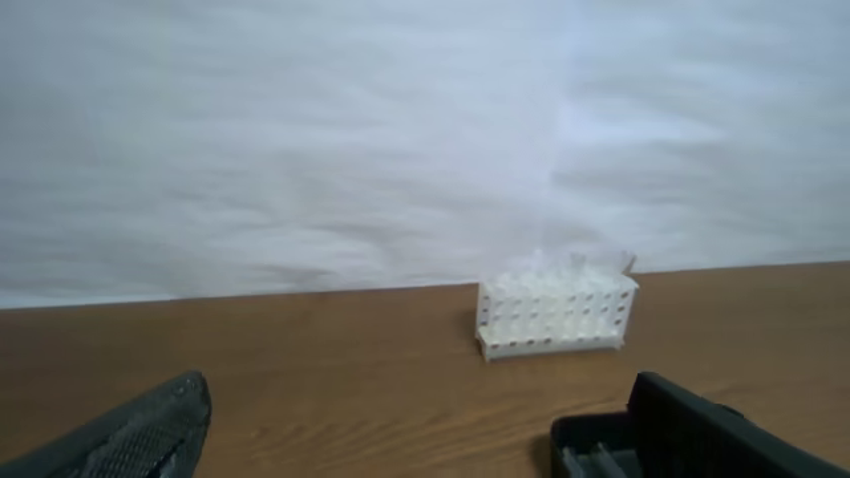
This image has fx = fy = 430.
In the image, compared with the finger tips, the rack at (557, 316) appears higher.
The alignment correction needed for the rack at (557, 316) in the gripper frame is 15.5 cm to the right and 23.0 cm down.
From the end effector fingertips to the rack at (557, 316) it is 44.3 cm.
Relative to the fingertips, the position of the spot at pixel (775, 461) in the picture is lower.
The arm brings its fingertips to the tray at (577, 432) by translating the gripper 13.5 cm to the right, 24.1 cm down and 19.3 cm forward.
